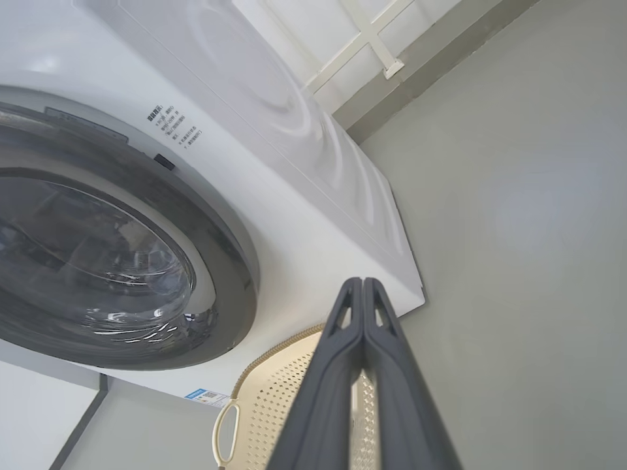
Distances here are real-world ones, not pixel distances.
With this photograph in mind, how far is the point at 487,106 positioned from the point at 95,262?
0.86 metres

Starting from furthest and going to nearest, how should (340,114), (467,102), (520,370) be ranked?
(340,114), (467,102), (520,370)

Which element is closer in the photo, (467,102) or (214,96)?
(214,96)

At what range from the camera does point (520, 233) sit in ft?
1.54

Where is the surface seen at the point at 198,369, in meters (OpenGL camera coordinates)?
(-0.220, -0.262, -0.646)

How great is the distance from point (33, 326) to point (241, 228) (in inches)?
16.14

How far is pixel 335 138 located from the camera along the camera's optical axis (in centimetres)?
58.8

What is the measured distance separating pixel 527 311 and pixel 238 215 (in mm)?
401

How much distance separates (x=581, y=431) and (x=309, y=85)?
3.231 ft

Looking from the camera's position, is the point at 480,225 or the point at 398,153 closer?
the point at 480,225

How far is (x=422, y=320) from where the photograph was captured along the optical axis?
51.9 centimetres

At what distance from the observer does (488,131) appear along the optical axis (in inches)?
26.25

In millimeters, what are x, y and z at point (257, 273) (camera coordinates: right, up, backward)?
(-73, -51, -432)

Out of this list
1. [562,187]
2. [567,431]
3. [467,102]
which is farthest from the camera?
[467,102]

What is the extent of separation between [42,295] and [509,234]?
0.74 meters

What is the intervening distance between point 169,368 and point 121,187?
37.5cm

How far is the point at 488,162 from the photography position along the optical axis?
0.61 metres

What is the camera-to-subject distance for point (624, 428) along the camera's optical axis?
0.874 feet

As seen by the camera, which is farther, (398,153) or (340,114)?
(340,114)

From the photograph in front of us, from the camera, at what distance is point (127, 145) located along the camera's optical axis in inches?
12.61

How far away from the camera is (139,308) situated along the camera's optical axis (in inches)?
22.03

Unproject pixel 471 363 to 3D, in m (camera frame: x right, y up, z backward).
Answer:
(0.220, -0.180, -0.419)

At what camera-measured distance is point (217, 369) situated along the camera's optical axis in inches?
25.53
